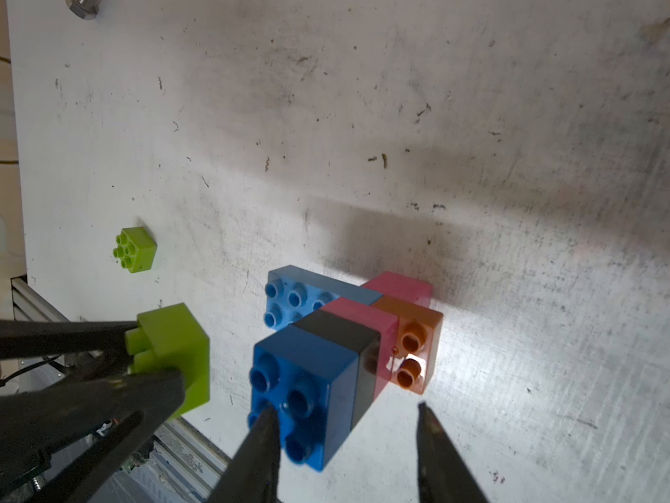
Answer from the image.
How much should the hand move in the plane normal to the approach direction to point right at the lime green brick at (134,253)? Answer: The gripper should go 21.0 centimeters to the left and 5.4 centimeters down.
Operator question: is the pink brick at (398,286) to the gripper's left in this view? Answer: No
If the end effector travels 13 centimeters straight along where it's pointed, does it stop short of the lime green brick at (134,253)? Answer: Yes
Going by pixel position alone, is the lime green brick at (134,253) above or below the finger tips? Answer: The lime green brick at (134,253) appears above the finger tips in the picture.
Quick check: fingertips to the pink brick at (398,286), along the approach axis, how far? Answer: The pink brick at (398,286): 9.3 centimeters.
